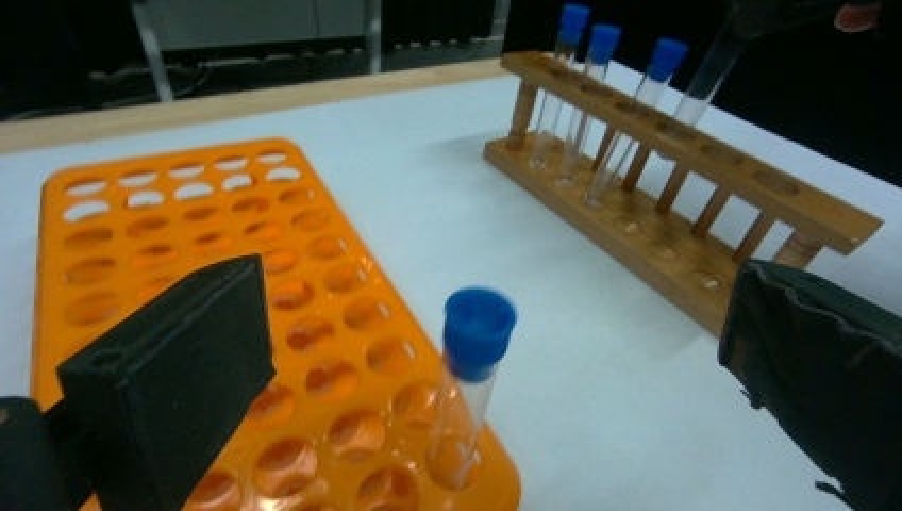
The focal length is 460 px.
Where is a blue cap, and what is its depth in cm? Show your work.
Position in the image: (479, 314)
Edges: (459, 378), (488, 291)
Size in the image = sqrt((488 - 459)^2 + (378 - 291)^2) = 92 px
True size: about 2.2 cm
Distance = focal length * true size / size in the image = 460 * 2.2 / 92 = 11.0 cm
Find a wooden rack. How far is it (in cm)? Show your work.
Position in the image: (662, 243)
Edges: (628, 267), (696, 130)
Size in the image = sqrt((696 - 628)^2 + (267 - 130)^2) = 153 px
True size: about 9.1 cm
Distance = focal length * true size / size in the image = 460 * 9.1 / 153 = 27.4 cm
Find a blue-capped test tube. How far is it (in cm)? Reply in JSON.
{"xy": [549, 116], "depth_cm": 33.3}
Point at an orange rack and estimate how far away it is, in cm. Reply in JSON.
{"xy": [147, 218], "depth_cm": 21.3}
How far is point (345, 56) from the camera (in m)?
2.212
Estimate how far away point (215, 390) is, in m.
0.070
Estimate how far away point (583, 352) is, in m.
0.245
